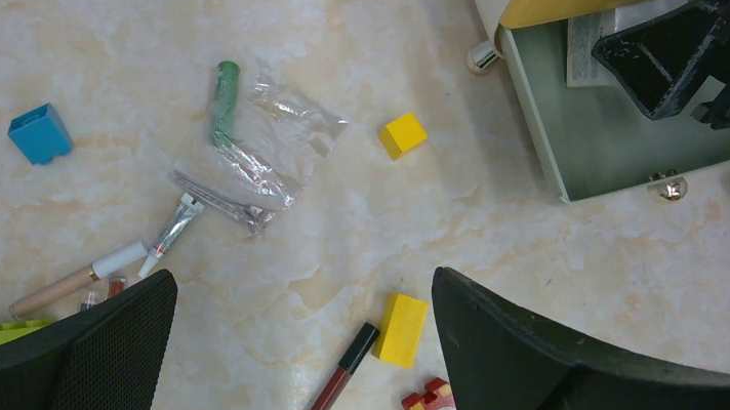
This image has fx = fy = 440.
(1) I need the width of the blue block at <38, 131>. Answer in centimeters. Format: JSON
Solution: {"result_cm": 3.5}
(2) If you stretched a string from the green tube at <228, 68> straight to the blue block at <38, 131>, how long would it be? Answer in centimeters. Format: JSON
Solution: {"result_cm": 14.9}
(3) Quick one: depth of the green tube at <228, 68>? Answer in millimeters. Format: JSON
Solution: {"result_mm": 352}
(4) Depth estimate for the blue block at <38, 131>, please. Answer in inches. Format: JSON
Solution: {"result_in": 12.7}
